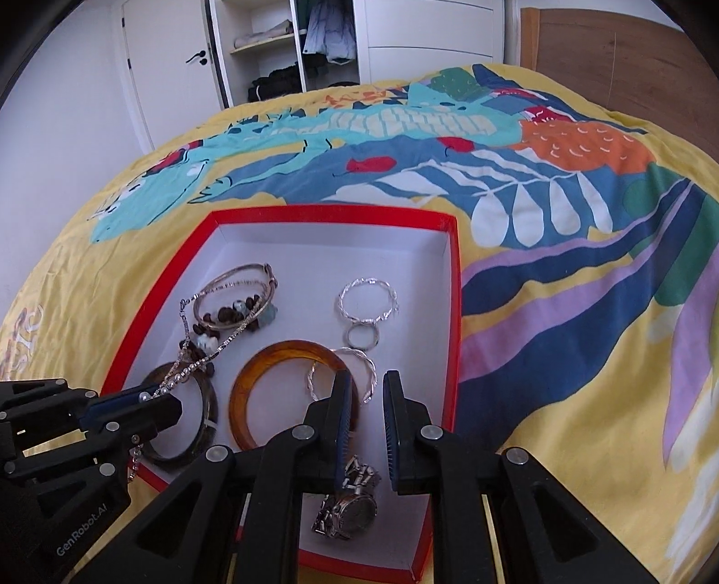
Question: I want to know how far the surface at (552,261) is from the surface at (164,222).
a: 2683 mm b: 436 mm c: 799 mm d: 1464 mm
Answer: b

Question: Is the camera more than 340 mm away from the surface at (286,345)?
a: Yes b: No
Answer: b

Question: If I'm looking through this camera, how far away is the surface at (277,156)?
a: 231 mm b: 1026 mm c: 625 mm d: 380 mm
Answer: d

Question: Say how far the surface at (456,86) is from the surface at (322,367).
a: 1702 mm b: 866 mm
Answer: b

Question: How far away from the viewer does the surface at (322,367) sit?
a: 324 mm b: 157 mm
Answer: b

